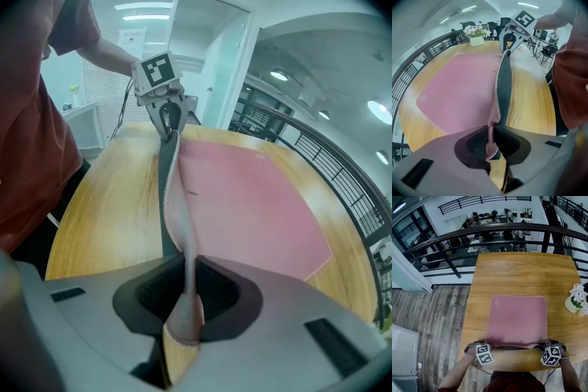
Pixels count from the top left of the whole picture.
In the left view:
If you measured straight from pixel (139, 118) to the mat at (249, 191) with a ruler, what would you get, in centimetres? Roughly is fine. Answer in JSON.
Answer:
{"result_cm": 180}
What distance separates the mat at (249, 191) from the camera, in centimetres? Roughly is fine. Answer in JSON.
Answer:
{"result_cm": 24}
What's the depth to pixel (208, 98), in centimetres? Roughly is fine. Answer in JSON.
Answer:
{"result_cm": 200}
Pixel (106, 142) nearer to the lens than pixel (104, 163)? Answer in JSON.
Answer:
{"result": false}
Which one is deeper in the image, pixel (96, 122) or pixel (277, 138)? Answer in JSON.
Answer:
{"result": "pixel (96, 122)"}
I wonder if pixel (139, 118) is further away from the camera than pixel (187, 242). Answer in JSON.
Answer:
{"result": true}
Straight-line distance, pixel (104, 163) to pixel (106, 142), in centimetres? Roughly is fine. Answer in JSON.
Answer:
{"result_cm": 197}
I'd like to know the distance between pixel (208, 98) and pixel (96, 122). In centimetres, please. Roughly is fine. Answer in JSON.
Answer:
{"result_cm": 211}
